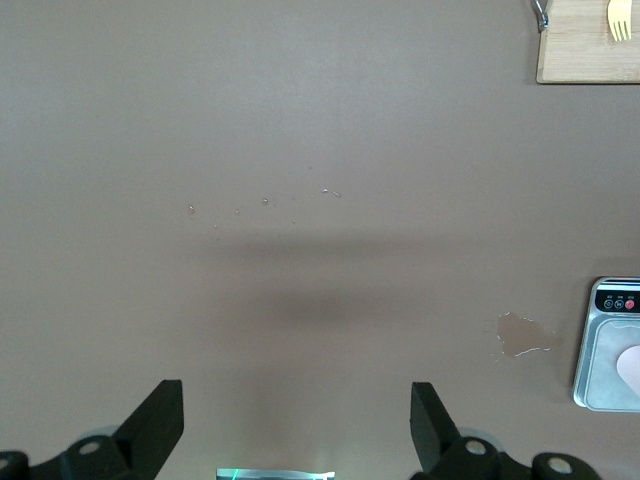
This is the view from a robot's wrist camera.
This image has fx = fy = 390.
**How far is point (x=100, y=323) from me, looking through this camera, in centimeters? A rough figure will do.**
58

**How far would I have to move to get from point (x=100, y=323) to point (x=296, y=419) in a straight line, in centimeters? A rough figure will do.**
34

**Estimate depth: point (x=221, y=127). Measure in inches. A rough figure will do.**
20

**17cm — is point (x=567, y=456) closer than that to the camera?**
yes

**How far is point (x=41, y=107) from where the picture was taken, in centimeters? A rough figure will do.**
51

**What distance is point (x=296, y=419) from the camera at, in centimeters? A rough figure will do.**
61

